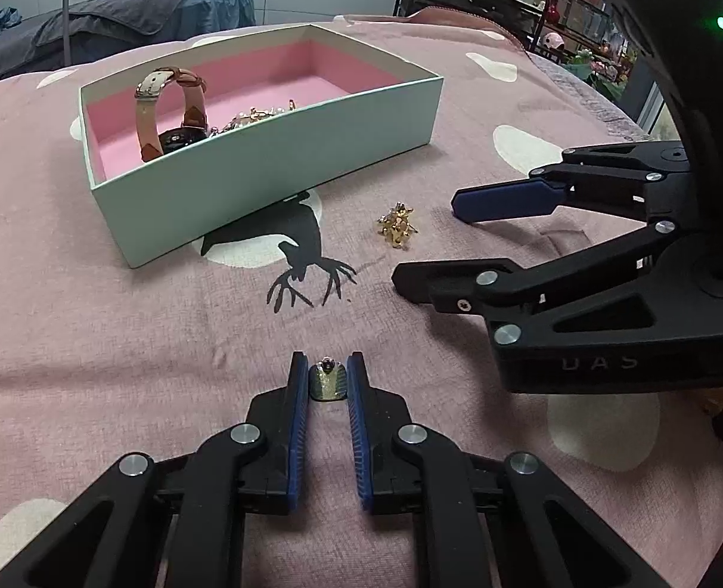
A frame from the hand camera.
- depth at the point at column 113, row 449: 9 centimetres
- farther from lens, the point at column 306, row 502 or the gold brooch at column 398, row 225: The gold brooch at column 398, row 225
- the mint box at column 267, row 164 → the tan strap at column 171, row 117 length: 14 centimetres
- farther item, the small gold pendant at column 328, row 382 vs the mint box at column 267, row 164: The mint box
